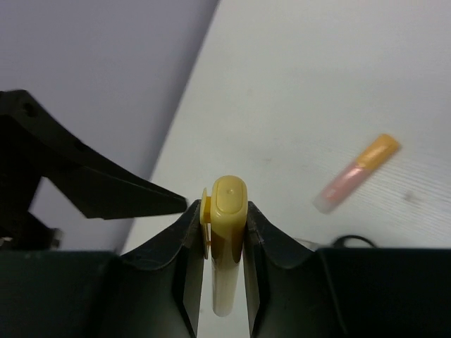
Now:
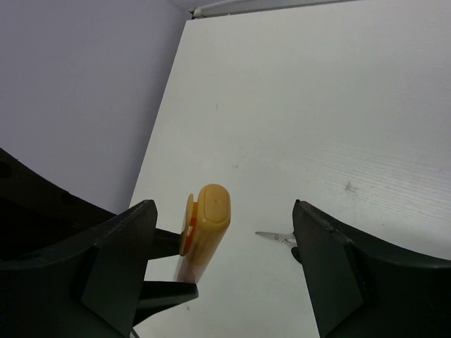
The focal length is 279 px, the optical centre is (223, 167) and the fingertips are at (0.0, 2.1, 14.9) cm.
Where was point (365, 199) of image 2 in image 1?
[430, 214]
